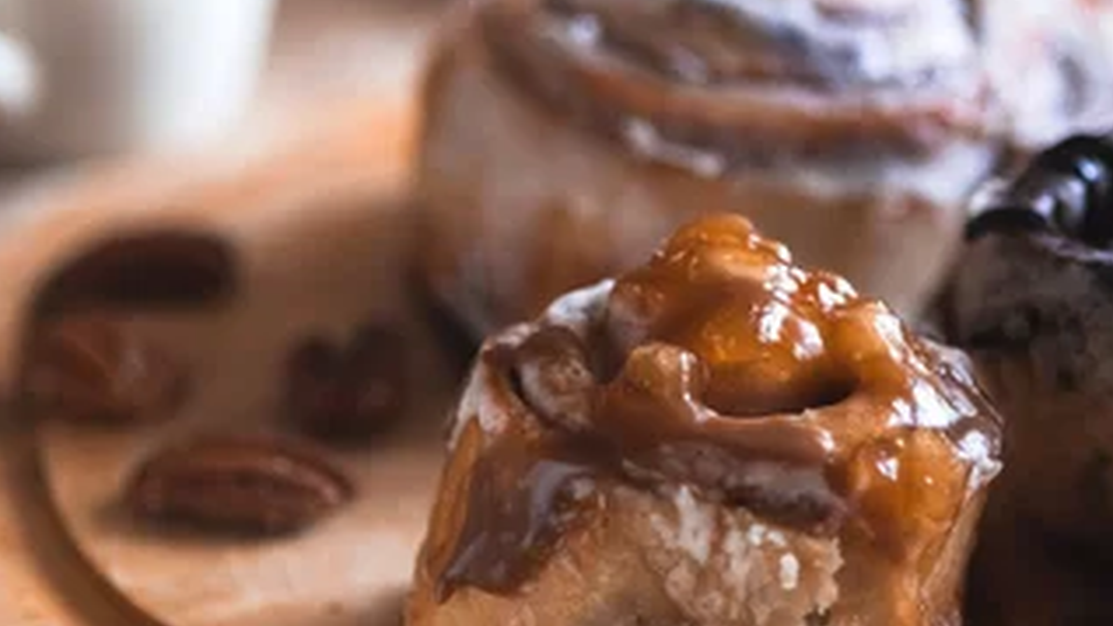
Prompt: Check if the nut piece at (236, 484) is closer to camera than the point at (320, 201). Return JSON.
Response: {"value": true}

Prompt: What's farther from the viewpoint: the cinnamon roll at (750, 92) or the point at (561, 529)? Return JSON.
Response: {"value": "cinnamon roll at (750, 92)"}

Prompt: distance camera the point at (684, 578)
(in millimetres) Return JSON.
Response: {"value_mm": 377}

Prompt: How far does the point at (187, 351) lie from the point of view of this shot (millimetres)? Return JSON.
Response: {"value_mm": 477}

Prompt: how far apart the cinnamon roll at (750, 92) and the nut piece at (236, 484)
(in millimetres) Return JSON.
Response: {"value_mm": 80}

Prompt: what's the real distance the point at (684, 578) to the point at (187, 351)
(in millimetres) Return JSON.
Response: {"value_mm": 122}

